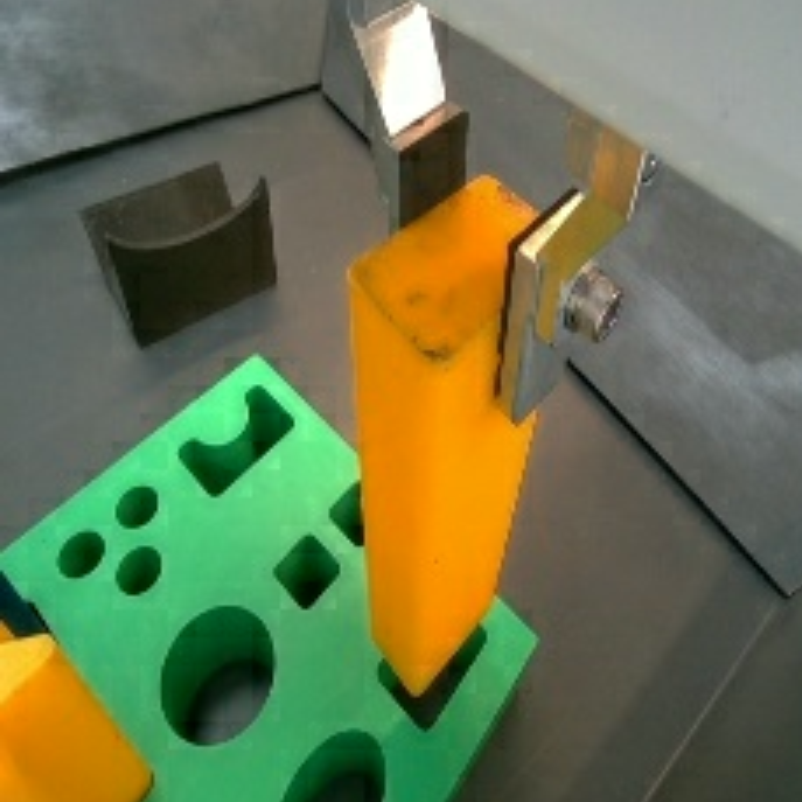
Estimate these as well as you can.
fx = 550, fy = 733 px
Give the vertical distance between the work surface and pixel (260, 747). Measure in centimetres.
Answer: Measured up from the work surface, pixel (260, 747) is at 4.9 centimeters.
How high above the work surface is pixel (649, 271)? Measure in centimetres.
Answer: Measured up from the work surface, pixel (649, 271) is at 6.1 centimeters.
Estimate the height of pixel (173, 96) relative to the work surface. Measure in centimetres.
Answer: Measured up from the work surface, pixel (173, 96) is at 2.3 centimeters.
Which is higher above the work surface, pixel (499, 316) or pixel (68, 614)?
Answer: The one that's higher is pixel (499, 316).
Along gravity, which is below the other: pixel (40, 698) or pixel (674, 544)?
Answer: The one that's lower is pixel (674, 544).
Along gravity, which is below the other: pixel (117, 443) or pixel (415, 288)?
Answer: Of pixel (117, 443) and pixel (415, 288), pixel (117, 443) is lower.
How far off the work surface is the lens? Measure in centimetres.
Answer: The camera is 31.1 centimeters above the work surface.
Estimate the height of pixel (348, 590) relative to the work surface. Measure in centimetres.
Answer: Relative to the work surface, the height of pixel (348, 590) is 4.9 centimeters.
